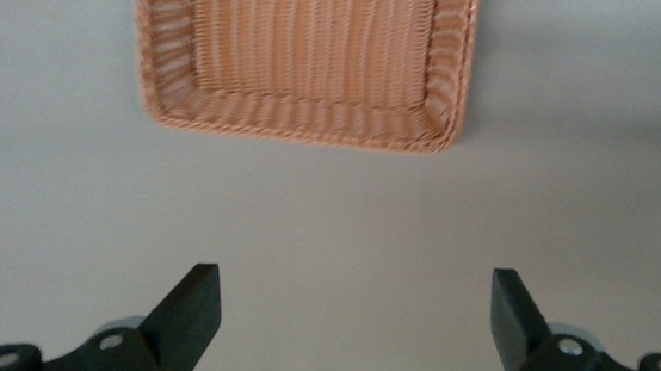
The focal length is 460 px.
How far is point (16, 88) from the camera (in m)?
0.546
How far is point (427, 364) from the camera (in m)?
0.631
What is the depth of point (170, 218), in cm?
58.4
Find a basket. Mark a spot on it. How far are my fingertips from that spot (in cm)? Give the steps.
Where the fingertips would meet: at (356, 293), depth ≈ 16.4 cm
Basket: at (312, 20), depth ≈ 52.6 cm
Forward = object depth - fingertip depth = 52.6 - 16.4 = 36.2 cm
Right of the fingertips ≈ -7.3 cm
Down from the fingertips ≈ -17.3 cm
Total distance = sqrt(forward^2 + right^2 + down^2) = sqrt(36.2^2 + (-7.3)^2 + (-17.3)^2) = 40.8 cm
